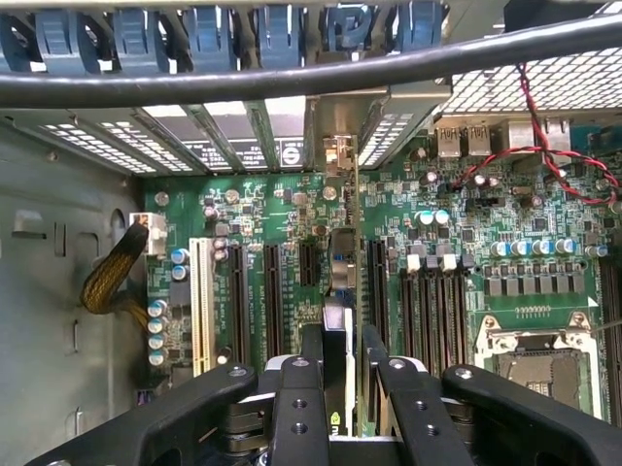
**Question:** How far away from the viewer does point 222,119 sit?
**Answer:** 14.2 centimeters

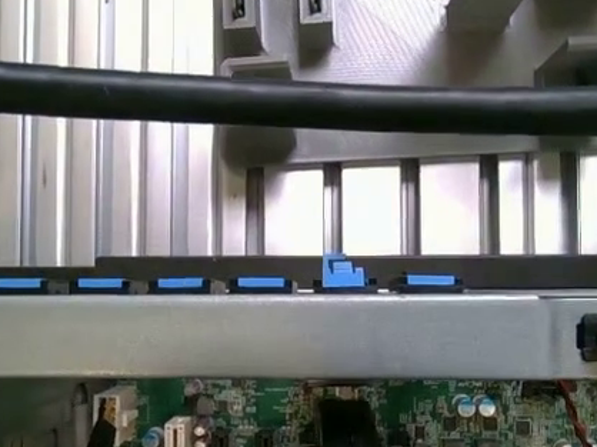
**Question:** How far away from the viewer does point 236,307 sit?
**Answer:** 11.3 centimeters

